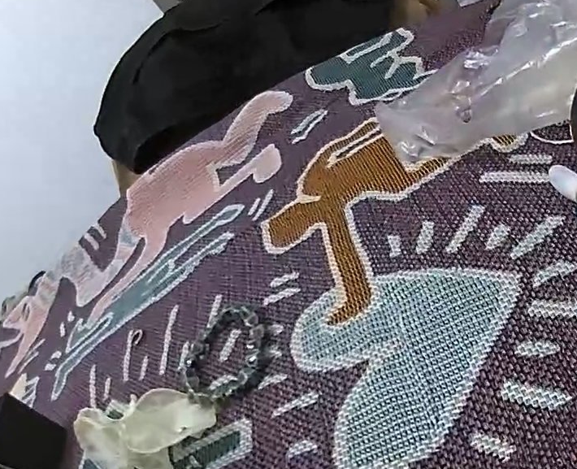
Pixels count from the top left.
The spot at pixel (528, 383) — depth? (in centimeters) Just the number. 15.5
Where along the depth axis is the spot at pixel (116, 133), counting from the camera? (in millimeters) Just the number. 687
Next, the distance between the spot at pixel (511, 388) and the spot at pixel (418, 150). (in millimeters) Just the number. 183
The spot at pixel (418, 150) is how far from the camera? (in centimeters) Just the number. 30.6
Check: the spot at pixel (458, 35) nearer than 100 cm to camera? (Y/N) Y
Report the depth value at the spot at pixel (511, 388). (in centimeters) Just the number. 15.7
